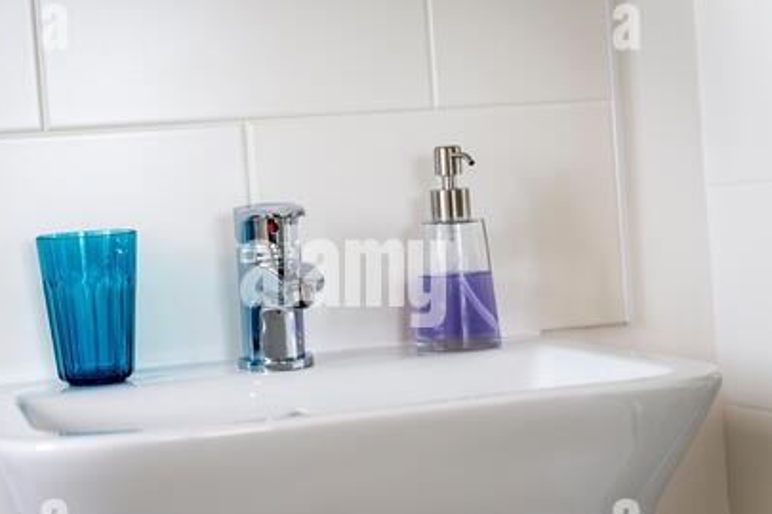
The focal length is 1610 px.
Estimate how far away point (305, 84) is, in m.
1.425
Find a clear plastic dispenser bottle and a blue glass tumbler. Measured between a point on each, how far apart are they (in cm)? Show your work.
Clear plastic dispenser bottle: at (456, 269), depth ≈ 140.7 cm
Blue glass tumbler: at (90, 303), depth ≈ 132.0 cm
Difference across the image ≈ 30.8 cm
Depth difference = 140.7 - 132.0 = 8.7 cm
Distance = √(difference across the image² + depth difference²) = √(30.8² + 8.7²) = 32.0 cm
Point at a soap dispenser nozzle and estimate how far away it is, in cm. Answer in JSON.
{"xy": [450, 193], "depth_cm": 139.5}
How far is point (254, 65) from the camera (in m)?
1.415
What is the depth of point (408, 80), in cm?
145.0
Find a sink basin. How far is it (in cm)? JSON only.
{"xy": [349, 459], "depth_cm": 108.3}
